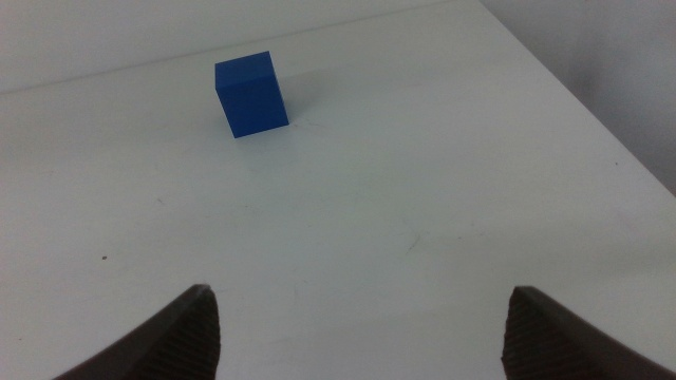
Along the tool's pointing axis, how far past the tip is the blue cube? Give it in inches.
Something like 12.3 inches.
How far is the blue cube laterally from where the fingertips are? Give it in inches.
Just about 3.2 inches left.
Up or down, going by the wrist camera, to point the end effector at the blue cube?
Up, in its own frame.
